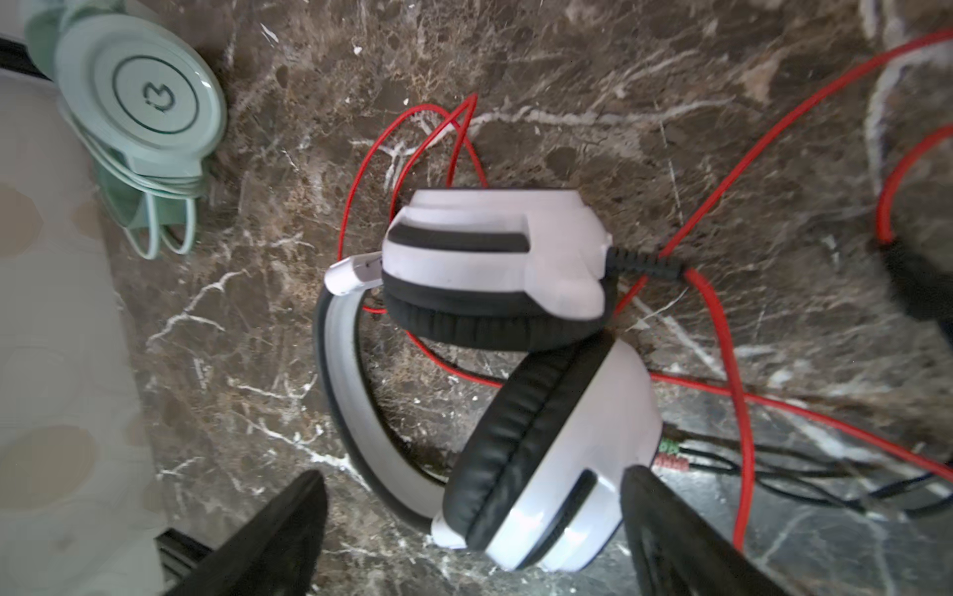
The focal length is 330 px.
| side shift to align with the white-black headset at (x=515, y=268) | Right by 14 millimetres. |
| the white-black headset at (x=515, y=268) along-axis distance ahead of gripper | 36 millimetres. |
| gripper-frame vertical shift to the white-black headset at (x=515, y=268) | Up by 47 millimetres. |
